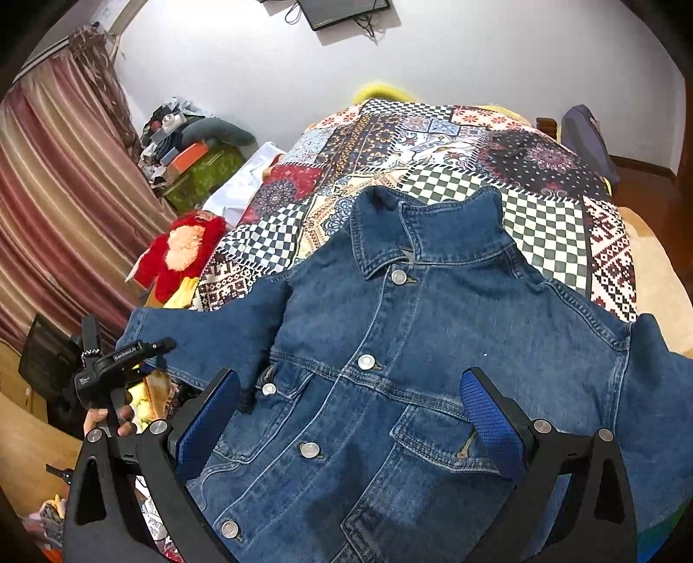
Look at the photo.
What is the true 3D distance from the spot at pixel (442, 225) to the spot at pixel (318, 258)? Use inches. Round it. roughly 7 in
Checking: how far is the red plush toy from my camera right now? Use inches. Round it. roughly 24 in
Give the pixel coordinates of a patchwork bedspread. (497, 143)
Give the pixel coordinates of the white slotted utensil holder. not in frame
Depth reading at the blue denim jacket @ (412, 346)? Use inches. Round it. roughly 10 in
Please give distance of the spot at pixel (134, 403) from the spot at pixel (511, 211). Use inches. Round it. roughly 30 in
